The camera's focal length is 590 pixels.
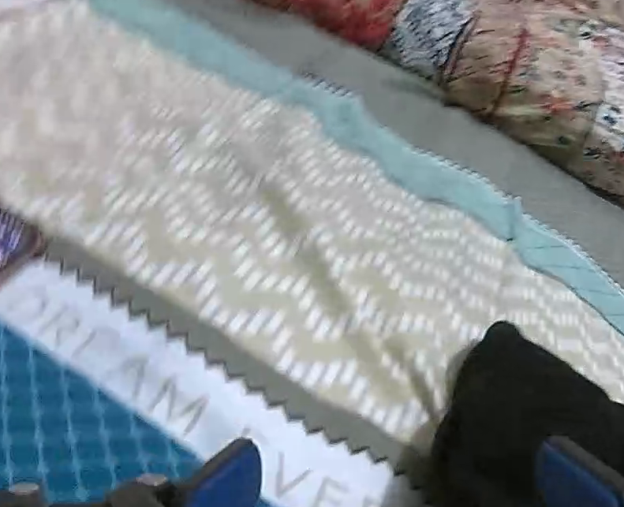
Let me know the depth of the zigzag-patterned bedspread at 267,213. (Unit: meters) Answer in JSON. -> {"value_m": 0.326}
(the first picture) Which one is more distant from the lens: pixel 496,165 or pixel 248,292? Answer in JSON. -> {"value": "pixel 496,165"}
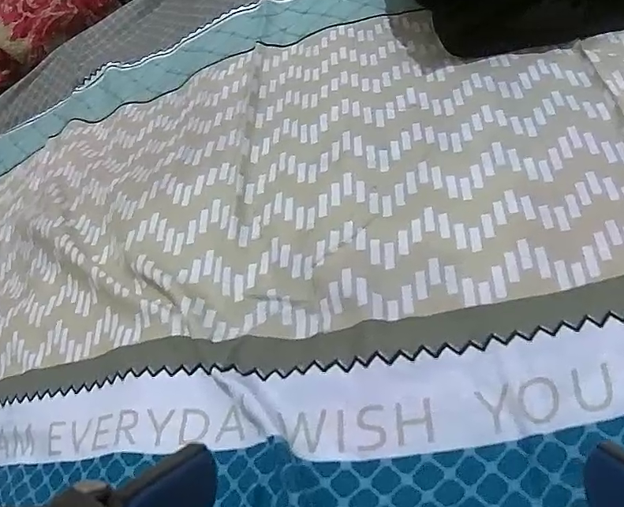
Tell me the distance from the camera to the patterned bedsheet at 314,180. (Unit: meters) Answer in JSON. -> {"value_m": 0.320}
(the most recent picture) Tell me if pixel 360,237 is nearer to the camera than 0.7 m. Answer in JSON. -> {"value": true}
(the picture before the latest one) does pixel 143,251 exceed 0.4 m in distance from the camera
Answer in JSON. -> {"value": false}
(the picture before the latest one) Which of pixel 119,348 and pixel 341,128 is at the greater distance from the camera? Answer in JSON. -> {"value": "pixel 341,128"}
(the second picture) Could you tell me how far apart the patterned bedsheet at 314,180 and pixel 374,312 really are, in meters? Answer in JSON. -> {"value_m": 0.098}
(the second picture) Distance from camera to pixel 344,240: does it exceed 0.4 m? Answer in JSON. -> {"value": false}
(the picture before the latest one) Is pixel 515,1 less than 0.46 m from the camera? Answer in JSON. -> {"value": false}
